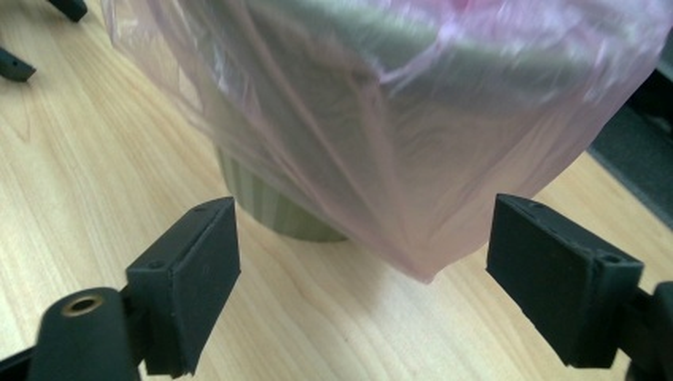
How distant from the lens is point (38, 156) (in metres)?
0.245

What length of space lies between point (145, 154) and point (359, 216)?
0.194m

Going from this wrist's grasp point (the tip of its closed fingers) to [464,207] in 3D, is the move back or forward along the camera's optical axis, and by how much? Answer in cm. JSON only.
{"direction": "forward", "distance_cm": 3.5}

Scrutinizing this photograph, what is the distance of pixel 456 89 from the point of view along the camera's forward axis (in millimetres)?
93

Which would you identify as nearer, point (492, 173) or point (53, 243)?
point (492, 173)

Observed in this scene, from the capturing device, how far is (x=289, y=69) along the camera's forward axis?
106 millimetres

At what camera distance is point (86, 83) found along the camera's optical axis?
0.928 ft

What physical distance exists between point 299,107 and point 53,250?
0.207m

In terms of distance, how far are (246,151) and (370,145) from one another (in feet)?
0.246

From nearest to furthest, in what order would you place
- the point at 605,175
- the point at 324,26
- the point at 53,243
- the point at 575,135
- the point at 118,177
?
the point at 324,26, the point at 575,135, the point at 53,243, the point at 118,177, the point at 605,175

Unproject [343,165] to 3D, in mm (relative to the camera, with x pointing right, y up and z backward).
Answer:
(3, 10, -135)

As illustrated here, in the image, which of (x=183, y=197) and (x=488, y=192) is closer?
(x=488, y=192)

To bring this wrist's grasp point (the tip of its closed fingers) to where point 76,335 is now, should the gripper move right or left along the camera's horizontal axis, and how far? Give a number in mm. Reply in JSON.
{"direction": "left", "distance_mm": 47}

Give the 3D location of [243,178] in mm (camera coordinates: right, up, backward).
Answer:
(-60, 8, -223)

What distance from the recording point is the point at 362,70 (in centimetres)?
9.1

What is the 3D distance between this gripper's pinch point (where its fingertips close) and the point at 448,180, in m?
0.040

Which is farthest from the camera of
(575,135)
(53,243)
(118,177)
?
(118,177)

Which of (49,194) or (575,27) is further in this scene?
(49,194)

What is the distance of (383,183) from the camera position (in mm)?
135

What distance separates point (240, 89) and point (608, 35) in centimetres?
12.1

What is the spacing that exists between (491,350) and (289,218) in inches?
7.09

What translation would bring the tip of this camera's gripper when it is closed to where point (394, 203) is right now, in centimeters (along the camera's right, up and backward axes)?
(1.6, 0.1, -3.3)

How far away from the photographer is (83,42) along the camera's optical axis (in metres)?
0.302

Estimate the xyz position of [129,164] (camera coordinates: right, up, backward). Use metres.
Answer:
(-0.155, 0.020, -0.258)

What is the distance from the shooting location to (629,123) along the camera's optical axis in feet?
5.333

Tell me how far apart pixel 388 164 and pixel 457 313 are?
190 mm

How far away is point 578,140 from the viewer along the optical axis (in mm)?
129
